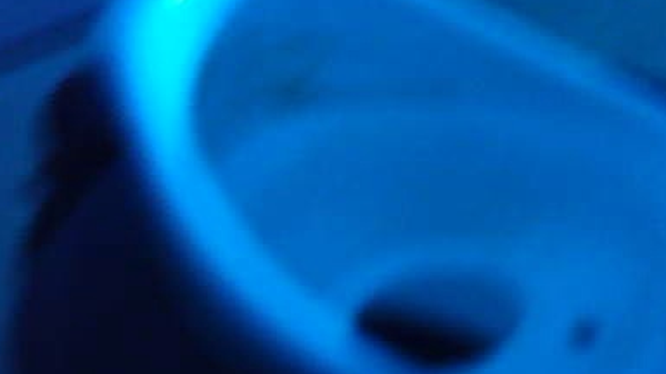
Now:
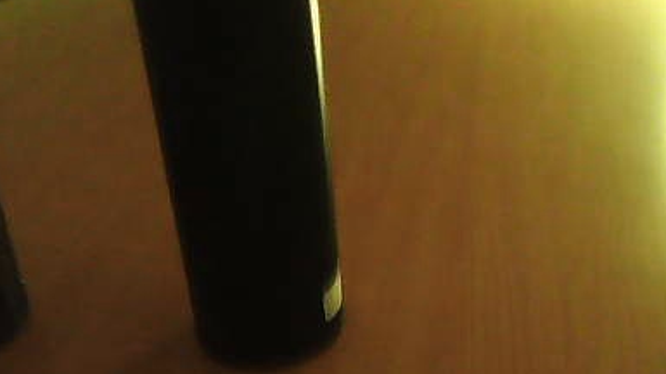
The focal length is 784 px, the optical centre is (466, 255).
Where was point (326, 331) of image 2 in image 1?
out of view
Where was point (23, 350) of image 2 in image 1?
out of view
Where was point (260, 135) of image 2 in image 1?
out of view
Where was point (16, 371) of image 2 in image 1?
out of view
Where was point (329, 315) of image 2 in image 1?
out of view
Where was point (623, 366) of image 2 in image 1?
out of view
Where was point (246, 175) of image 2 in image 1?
out of view
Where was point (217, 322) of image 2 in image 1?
out of view
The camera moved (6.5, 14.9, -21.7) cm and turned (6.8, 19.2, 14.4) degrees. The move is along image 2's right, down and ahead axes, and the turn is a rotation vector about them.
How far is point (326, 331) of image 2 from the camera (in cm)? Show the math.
Match in image 1: out of view, so can't triangulate
Depth by eye: about 35.4 cm
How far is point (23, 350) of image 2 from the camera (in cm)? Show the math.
Match in image 1: out of view, so can't triangulate
Depth by eye: about 35.4 cm
